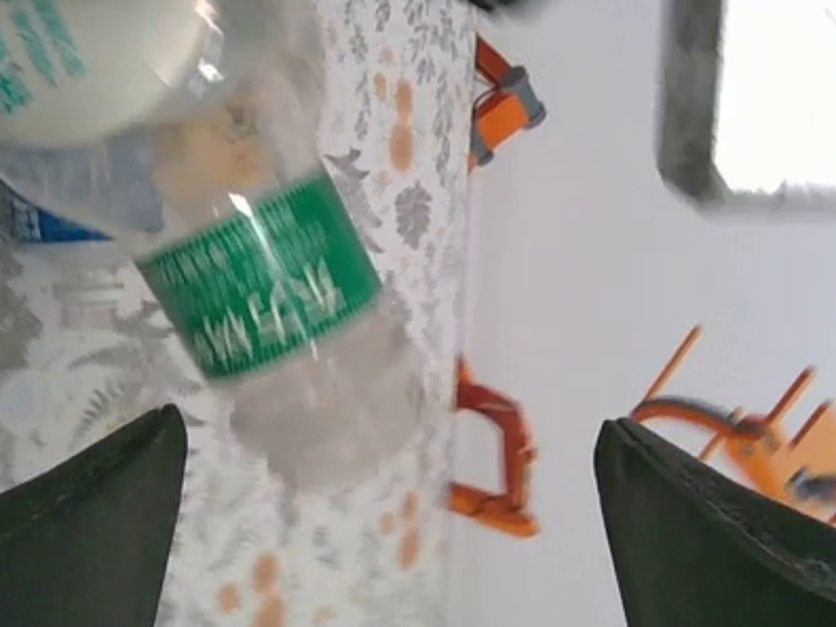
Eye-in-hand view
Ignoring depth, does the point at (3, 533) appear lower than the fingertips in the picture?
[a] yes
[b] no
a
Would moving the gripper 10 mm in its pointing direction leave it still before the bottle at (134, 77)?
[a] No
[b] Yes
b
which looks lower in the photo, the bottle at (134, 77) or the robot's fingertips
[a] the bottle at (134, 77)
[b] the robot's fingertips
b
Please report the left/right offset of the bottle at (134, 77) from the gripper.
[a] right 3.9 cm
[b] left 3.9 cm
b
